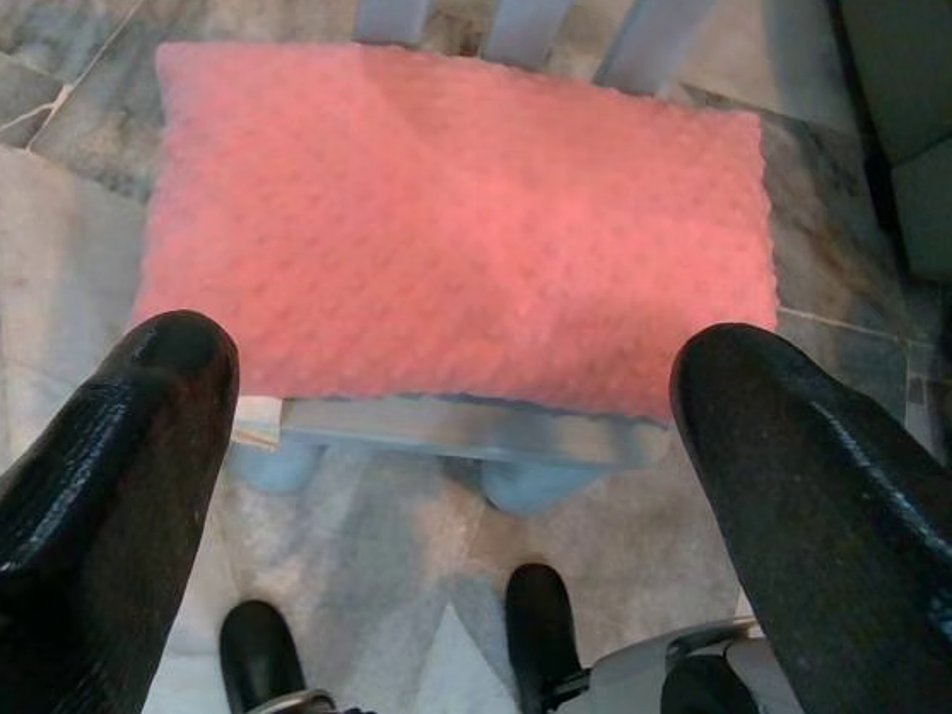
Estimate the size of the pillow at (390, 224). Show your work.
Real span: about 37.3 cm
Edges: (149, 211), (769, 245)
Span in the image = sqrt((769 - 149)^2 + (245 - 211)^2) = 621 px
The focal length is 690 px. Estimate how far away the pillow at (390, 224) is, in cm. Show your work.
Depth = focal length * real span / span in the image = 690 * 37.3 / 621 = 41.4 cm
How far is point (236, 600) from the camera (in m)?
0.635
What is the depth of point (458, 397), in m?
0.445
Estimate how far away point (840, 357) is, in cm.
84.6
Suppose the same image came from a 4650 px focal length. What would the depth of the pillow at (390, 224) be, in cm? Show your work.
Depth = focal length * real span / span in the image = 4650 * 37.3 / 621 = 279.3 cm
